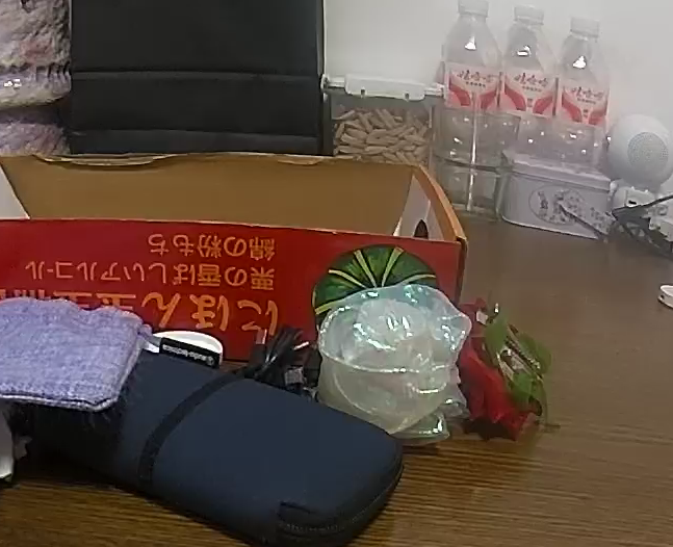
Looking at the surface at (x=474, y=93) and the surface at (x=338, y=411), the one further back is the surface at (x=474, y=93).
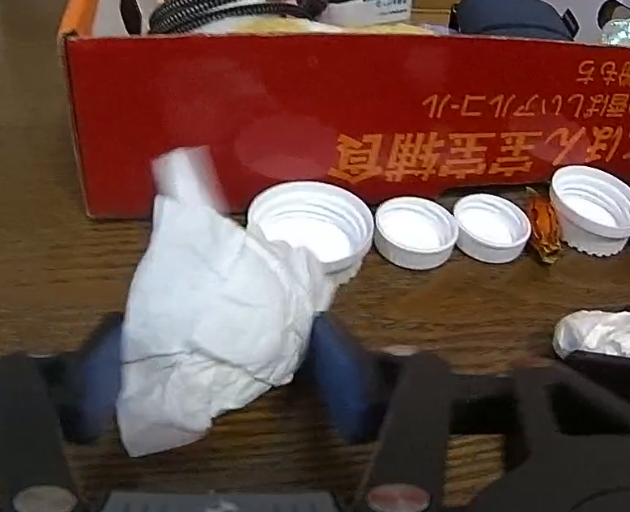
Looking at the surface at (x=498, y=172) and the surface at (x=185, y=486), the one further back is the surface at (x=498, y=172).
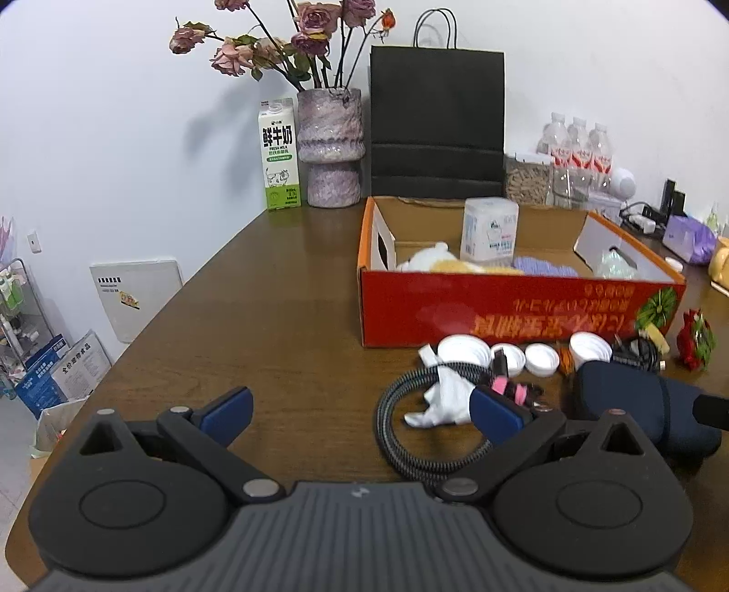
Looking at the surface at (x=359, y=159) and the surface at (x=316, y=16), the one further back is the surface at (x=359, y=159).
